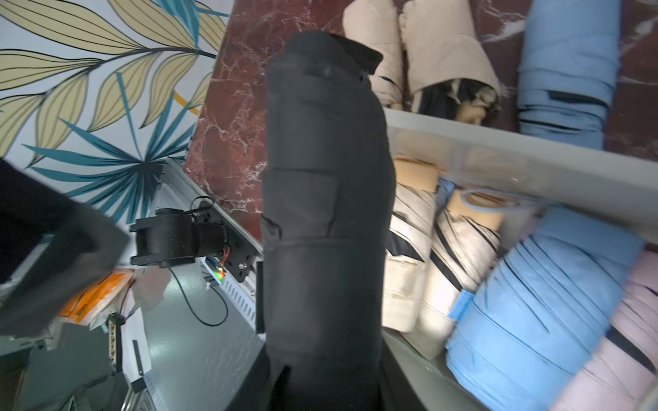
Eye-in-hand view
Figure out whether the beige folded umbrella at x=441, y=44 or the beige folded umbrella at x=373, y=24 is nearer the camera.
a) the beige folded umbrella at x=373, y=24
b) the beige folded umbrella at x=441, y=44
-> b
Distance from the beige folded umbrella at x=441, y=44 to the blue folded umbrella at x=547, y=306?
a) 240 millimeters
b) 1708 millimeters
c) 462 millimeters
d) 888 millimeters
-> a
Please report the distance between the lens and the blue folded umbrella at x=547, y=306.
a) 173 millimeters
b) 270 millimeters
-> a
